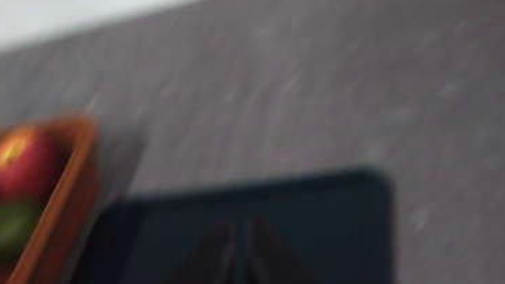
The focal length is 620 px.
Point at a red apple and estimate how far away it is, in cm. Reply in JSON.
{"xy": [22, 167], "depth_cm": 55.6}
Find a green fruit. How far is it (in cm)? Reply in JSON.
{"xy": [0, 233], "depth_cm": 52.7}
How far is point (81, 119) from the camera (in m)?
0.594
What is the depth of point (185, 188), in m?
0.564
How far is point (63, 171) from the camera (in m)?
0.580
